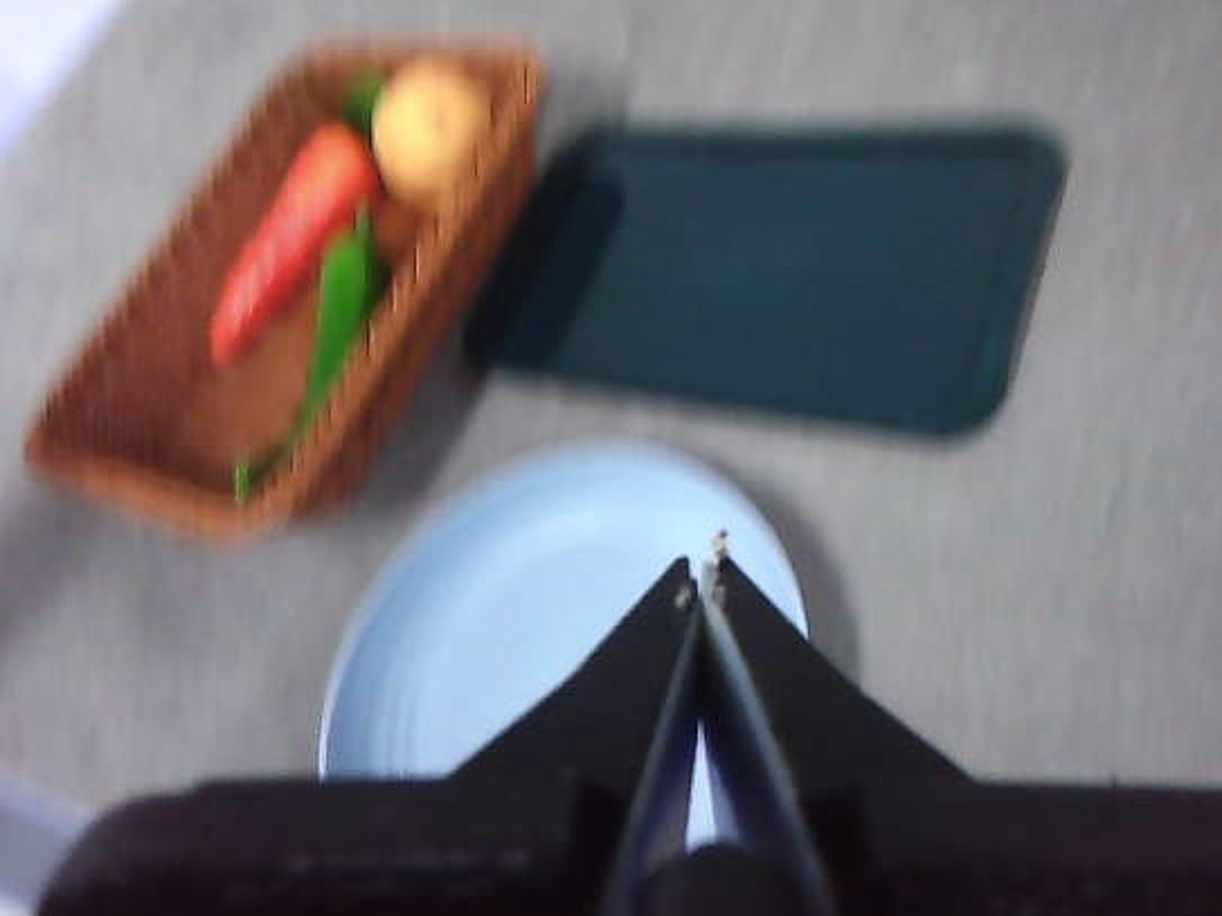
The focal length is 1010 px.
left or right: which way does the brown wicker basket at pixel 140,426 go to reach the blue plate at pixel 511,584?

Right

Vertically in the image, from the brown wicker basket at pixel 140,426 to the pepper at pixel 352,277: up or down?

Up

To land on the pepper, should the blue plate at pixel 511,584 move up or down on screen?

Up

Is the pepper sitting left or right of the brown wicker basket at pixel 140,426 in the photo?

Right

